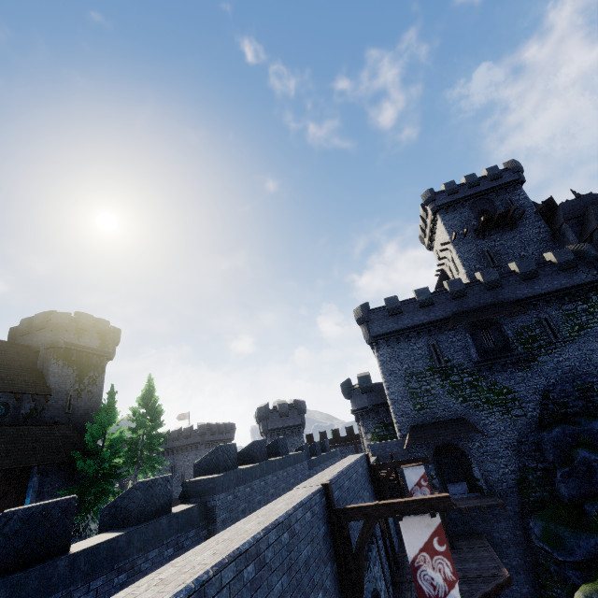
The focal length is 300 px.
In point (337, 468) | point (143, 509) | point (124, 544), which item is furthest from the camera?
point (337, 468)

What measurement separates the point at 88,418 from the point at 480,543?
3642 centimetres

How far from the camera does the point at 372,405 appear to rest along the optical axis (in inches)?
1254

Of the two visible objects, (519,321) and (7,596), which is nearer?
(7,596)

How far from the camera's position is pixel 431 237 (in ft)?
144

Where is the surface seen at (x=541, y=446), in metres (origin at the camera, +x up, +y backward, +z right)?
(-10.94, -22.23, 18.03)

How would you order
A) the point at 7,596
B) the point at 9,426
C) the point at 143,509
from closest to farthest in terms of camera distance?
1. the point at 7,596
2. the point at 143,509
3. the point at 9,426

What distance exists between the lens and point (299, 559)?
615 centimetres

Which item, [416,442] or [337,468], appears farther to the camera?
[416,442]

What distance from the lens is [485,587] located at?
50.7 ft

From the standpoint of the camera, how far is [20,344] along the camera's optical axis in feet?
98.0

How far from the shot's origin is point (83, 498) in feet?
79.8

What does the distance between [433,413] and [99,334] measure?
36083 millimetres

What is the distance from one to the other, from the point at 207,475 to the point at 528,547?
24.4 metres

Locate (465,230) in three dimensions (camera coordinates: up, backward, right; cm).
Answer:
(805, -3506, 1956)

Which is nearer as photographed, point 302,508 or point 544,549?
point 302,508

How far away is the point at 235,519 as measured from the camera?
34.2ft

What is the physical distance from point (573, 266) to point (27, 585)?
3610 cm

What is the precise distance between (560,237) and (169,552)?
4237 cm

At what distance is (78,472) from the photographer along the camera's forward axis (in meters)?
26.1

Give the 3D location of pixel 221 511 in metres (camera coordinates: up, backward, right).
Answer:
(-7.00, -9.84, -2.54)

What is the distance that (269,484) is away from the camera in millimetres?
13305

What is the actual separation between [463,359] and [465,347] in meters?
1.13
